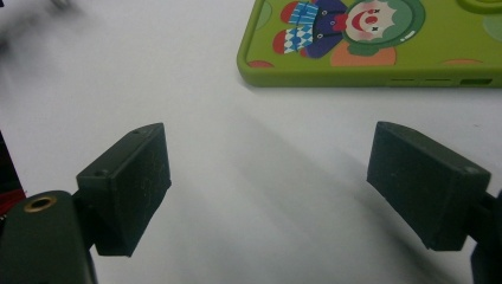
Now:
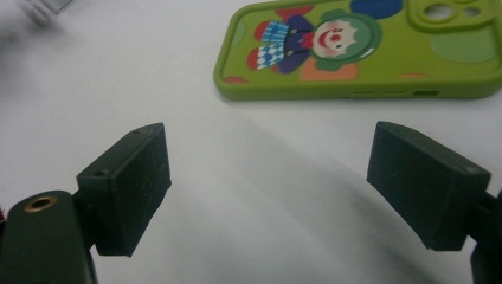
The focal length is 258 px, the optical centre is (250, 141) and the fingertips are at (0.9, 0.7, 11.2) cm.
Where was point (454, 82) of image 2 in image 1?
out of view
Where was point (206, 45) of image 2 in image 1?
[229, 28]
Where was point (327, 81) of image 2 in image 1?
[361, 66]
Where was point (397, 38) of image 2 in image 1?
[443, 19]
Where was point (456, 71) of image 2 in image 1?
out of view
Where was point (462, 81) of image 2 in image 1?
out of view
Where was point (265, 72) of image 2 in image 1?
[293, 57]
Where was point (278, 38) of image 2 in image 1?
[307, 20]
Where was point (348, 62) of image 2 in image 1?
[386, 46]
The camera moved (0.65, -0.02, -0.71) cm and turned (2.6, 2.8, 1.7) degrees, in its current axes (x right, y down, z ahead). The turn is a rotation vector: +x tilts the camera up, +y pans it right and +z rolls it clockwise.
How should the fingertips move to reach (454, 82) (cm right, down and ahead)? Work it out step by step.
Match in image 1: out of view, so can't triangulate
Estimated depth ≈ 11.7 cm
Right of the camera = (x - centre x) * depth / focal length = (454 - 250) * 11.7 / 258 = 9.3 cm
Down from the camera = (y - centre y) * depth / focal length = (82 - 141) * 11.7 / 258 = -2.7 cm
Offset = (right, down, depth) - fingertips = (9.3, -2.7, 11.7) - (0.9, 0.7, 11.2) = (8.4, -3.4, 0.5) cm
Would closing now pinch that exact spot? no
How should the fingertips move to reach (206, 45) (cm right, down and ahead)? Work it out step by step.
Match in image 1: (229, 28)
Lens distortion: small
Without the rotation = (229, 28) rotated by (-2.6, -2.8, -1.7) degrees = (214, 42)
Disparity in x = 214 - 206 = 8 px, too small to triangulate
Estimated depth ≈ 19.6 cm
Right of the camera = (x - centre x) * depth / focal length = (206 - 250) * 19.6 / 258 = -3.3 cm
Down from the camera = (y - centre y) * depth / focal length = (45 - 141) * 19.6 / 258 = -7.3 cm
Offset = (right, down, depth) - fingertips = (-3.3, -7.3, 19.6) - (0.9, 0.7, 11.2) = (-4.2, -8.0, 8.4) cm
Would closing now pinch that exact spot? no
